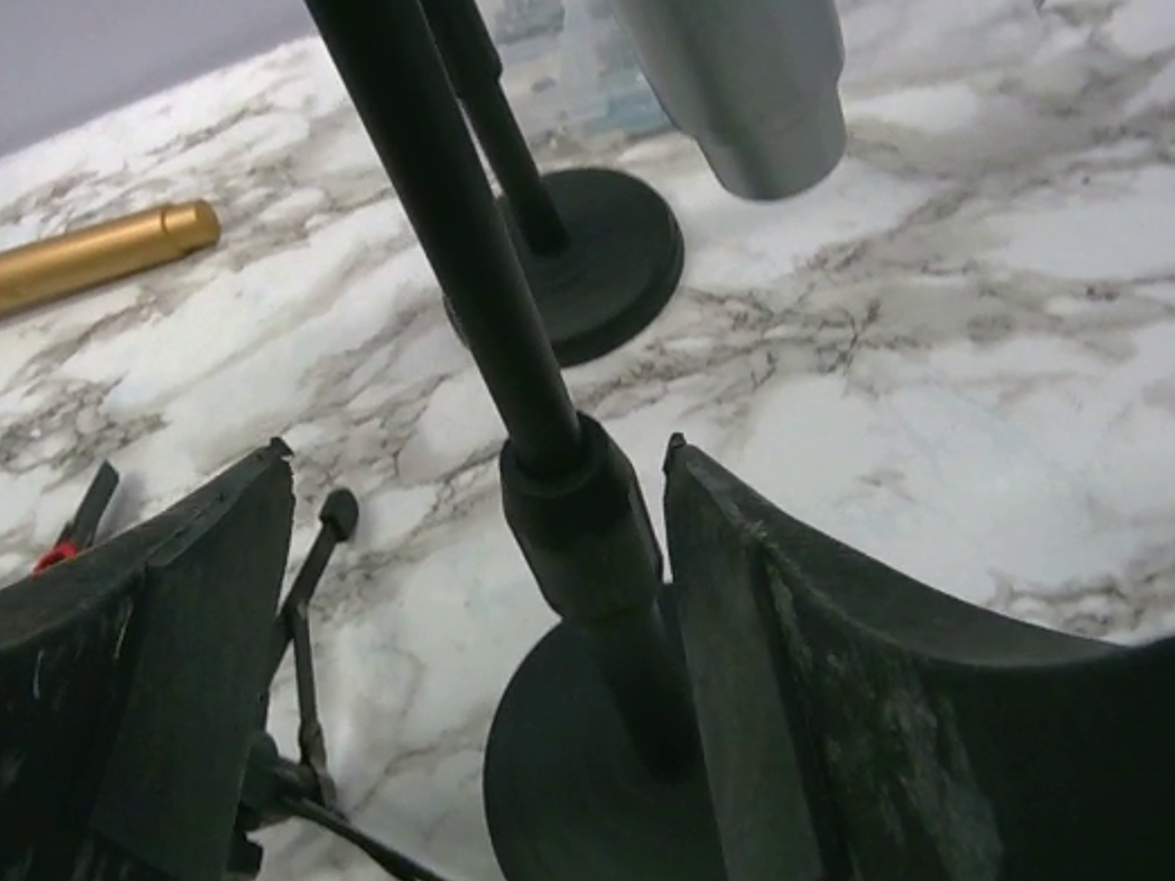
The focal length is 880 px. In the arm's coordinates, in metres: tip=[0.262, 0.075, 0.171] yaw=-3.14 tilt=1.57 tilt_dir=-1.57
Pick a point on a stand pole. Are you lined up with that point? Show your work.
Stand pole: at (451, 249)
Spot straight below the gripper: (508, 512)
Error right in the image ≈ 0.014 m (measured parallel to the ground, though from here the point appears left of the landing spot)
Error up in the image ≈ 0.007 m
Image right, in the arm's axes = (cos(yaw), sin(yaw)) = (cos(-3.14), sin(-3.14)) = (-1.000, -0.002)
Image up, in the arm's axes = (-sin(yaw), cos(yaw)) = (0.002, -1.000)
Move = error right * image right + error up * image up = 0.014 * (-1.000, -0.002) + 0.007 * (0.002, -1.000) = (-0.014, -0.007) m
New position = tip + move = (0.262, 0.075) + (-0.014, -0.007) = (0.248, 0.068) m
Length of the move = sqrt((-0.014)^2 + (-0.007)^2) = 0.016 m
Lined up (within 0.02 m)? 0.016 < 0.02, so yes
